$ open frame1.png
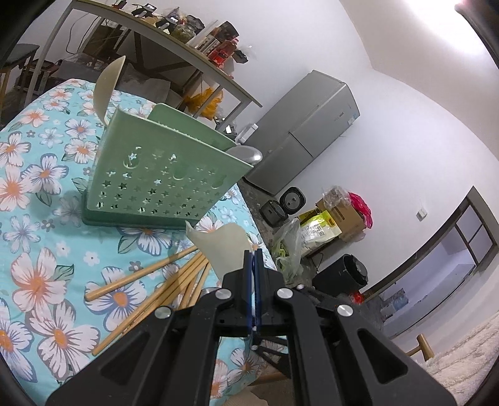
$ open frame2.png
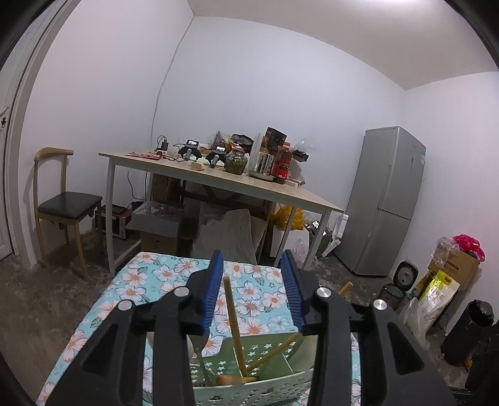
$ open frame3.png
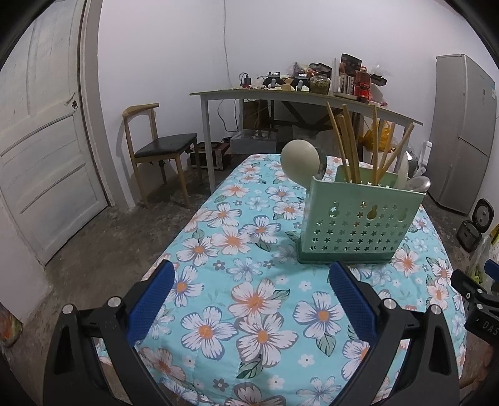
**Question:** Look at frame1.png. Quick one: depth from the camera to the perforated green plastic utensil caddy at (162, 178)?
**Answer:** About 18.6 centimeters

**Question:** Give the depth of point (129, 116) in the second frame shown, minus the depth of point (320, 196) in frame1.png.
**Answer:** -77.3 centimeters

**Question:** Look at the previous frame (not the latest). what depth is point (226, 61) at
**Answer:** About 174.6 centimeters

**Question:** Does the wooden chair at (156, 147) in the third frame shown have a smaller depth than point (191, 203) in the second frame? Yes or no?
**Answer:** Yes

